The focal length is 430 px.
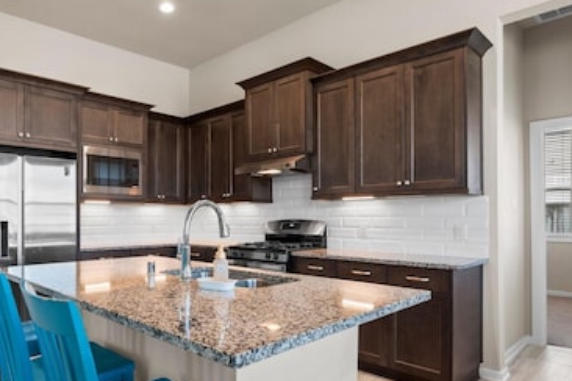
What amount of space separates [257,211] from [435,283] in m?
2.34

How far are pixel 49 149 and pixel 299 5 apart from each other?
9.16 feet

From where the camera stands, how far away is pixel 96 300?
144 centimetres

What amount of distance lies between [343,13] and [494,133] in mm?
1827

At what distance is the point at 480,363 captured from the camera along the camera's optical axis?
3403 mm

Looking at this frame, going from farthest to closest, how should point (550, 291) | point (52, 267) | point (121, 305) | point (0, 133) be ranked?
1. point (550, 291)
2. point (0, 133)
3. point (52, 267)
4. point (121, 305)

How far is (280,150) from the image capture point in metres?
4.15

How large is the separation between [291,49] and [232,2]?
2.76 ft

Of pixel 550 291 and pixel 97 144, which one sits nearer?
pixel 97 144

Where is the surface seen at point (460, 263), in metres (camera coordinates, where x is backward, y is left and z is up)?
(-3.14, -1.15, -0.51)

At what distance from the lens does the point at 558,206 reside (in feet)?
22.0

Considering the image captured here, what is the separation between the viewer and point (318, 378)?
1.67 metres

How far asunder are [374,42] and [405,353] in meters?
2.64

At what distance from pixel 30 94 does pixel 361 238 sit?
3.32 m

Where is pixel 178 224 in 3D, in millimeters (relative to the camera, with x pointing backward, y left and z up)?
(-5575, 1470, -459)

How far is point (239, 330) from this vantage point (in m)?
1.12

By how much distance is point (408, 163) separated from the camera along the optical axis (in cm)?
348

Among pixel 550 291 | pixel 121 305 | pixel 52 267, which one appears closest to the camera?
pixel 121 305

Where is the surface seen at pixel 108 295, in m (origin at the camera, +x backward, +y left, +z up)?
(-1.54, 0.69, -0.41)

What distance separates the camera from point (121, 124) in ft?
14.9

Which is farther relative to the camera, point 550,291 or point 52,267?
point 550,291

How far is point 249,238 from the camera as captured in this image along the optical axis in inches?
196

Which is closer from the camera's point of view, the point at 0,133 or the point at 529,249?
the point at 0,133
